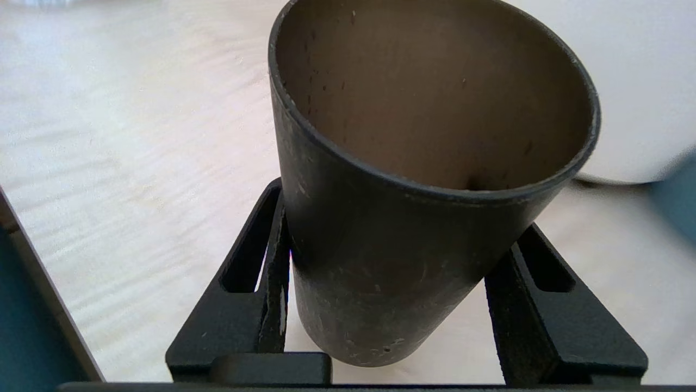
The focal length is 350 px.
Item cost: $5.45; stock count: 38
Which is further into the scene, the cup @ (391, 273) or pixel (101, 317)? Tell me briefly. I think pixel (101, 317).
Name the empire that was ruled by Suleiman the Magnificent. The Ottoman Empire
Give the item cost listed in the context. $5.45
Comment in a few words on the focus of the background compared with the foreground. Blurry background, sharper foreground
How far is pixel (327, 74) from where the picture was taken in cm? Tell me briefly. Maybe 14 cm.
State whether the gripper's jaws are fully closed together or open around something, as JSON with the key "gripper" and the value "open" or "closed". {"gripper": "open"}
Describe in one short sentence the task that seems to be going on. The gripper is grasping a dark cup over a pale surface.
